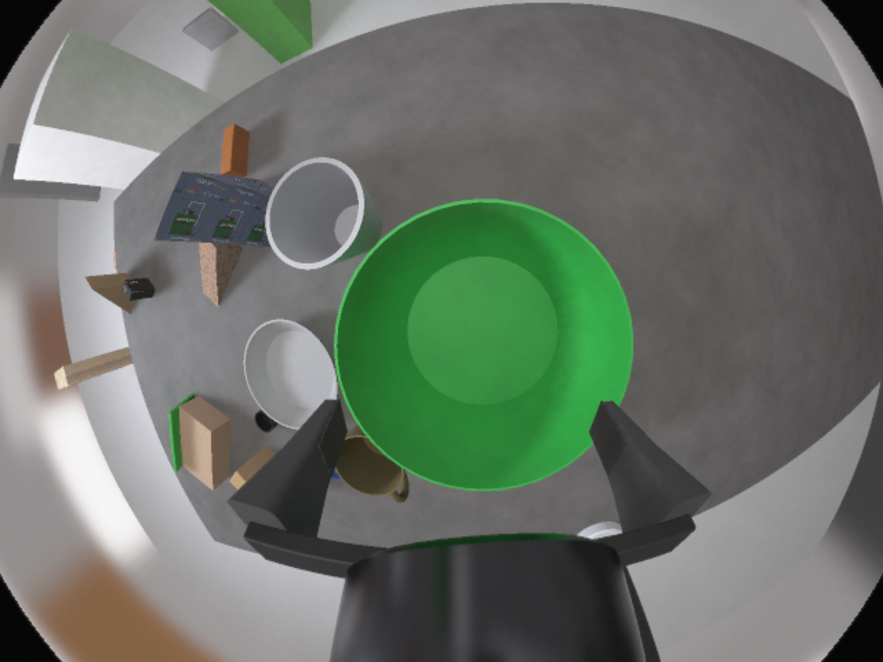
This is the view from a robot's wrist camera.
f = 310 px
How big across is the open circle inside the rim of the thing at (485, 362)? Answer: about 0.223 m
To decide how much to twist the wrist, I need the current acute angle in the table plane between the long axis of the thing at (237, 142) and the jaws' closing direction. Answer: about 85 degrees
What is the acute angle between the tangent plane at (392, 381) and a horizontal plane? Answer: about 68 degrees
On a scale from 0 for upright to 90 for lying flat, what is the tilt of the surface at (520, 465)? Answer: about 4 degrees
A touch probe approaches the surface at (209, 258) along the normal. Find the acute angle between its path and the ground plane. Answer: about 61 degrees
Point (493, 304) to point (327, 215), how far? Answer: about 0.199 m
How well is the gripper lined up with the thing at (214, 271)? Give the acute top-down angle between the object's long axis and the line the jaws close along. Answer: about 55 degrees
